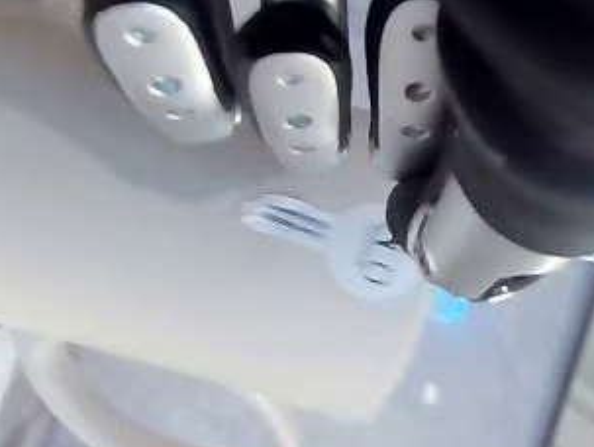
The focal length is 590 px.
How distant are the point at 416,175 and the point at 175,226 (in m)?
0.058

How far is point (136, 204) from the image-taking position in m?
0.139

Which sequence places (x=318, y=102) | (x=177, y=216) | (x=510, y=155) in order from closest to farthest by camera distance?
(x=510, y=155)
(x=318, y=102)
(x=177, y=216)

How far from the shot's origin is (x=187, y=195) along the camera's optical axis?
137 mm

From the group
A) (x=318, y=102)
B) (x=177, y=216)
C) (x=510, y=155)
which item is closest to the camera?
(x=510, y=155)

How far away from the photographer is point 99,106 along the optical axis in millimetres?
136

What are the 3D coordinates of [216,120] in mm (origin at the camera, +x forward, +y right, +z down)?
(114, -15, -20)

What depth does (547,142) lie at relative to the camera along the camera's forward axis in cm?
6.7

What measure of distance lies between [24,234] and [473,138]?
0.106 metres

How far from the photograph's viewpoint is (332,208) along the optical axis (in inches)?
5.23

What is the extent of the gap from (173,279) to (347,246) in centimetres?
4.0

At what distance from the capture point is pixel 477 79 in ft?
0.233

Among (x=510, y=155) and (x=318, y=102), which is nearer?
(x=510, y=155)

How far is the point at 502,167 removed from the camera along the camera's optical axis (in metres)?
0.074

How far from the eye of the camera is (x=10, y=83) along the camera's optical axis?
0.134m

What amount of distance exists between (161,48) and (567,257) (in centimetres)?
7.0

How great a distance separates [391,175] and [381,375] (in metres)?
0.054

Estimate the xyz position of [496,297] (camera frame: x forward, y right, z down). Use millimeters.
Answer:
(102, 35, 13)

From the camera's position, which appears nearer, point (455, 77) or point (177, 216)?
point (455, 77)

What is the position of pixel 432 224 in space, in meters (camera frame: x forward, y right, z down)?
(0.100, 0.023, 0.000)

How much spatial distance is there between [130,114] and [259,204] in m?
0.035

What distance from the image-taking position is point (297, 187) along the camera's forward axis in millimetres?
133
